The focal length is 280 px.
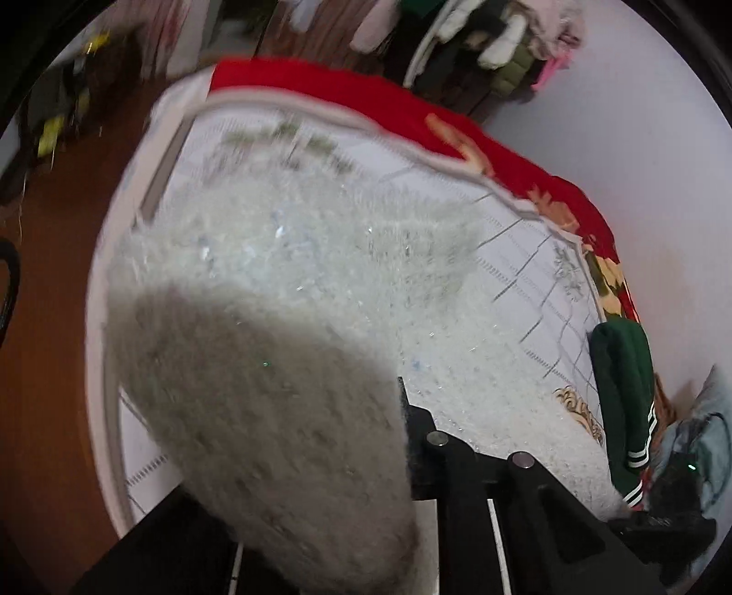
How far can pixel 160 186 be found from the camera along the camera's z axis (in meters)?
0.18

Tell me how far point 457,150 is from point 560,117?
1.24 m

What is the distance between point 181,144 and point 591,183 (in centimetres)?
151.6

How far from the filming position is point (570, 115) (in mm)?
894

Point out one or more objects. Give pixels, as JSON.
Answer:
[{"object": "fluffy white garment", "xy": [320, 275]}, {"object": "wooden floor", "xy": [51, 256]}, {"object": "red blanket", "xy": [481, 142]}, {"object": "bed", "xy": [526, 256]}, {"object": "dark green garment", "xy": [627, 394]}]

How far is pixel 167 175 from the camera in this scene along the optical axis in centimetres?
18.7

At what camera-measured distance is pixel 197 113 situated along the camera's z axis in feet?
0.74

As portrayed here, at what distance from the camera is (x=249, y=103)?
0.853 ft

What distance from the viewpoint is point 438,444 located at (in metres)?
0.07

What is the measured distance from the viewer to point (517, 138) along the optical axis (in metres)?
1.24

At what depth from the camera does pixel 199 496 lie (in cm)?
5.2

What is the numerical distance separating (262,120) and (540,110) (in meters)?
1.62

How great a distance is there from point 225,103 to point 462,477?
16.00 inches

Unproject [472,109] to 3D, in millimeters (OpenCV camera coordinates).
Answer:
(707, -1351, 1432)

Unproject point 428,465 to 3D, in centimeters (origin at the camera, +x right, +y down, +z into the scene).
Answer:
(1.8, 4.5, 7.2)
